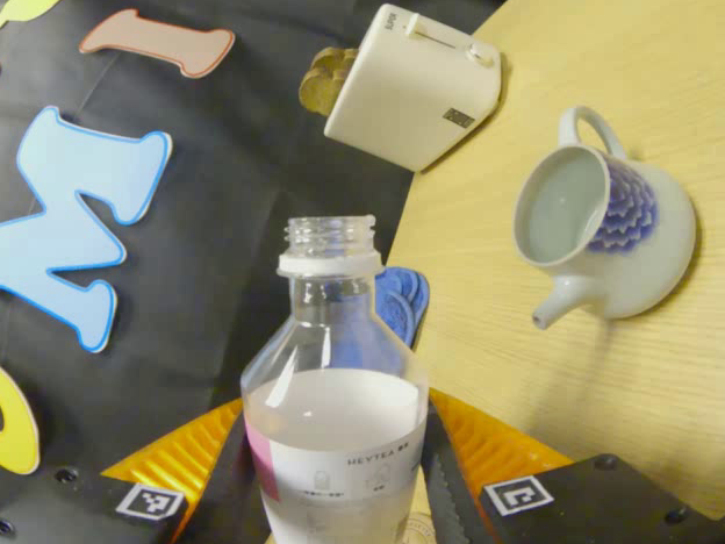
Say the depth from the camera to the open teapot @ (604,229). The camera is 103 millimeters from the open teapot @ (604,229).
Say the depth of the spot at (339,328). The camera is 110 millimeters from the spot at (339,328).
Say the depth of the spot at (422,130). The camera is 409 millimeters from the spot at (422,130).
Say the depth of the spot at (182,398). The camera is 477 millimeters from the spot at (182,398).
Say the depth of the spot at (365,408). The camera is 101 millimeters from the spot at (365,408).
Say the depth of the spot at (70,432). The camera is 413 millimeters from the spot at (70,432).
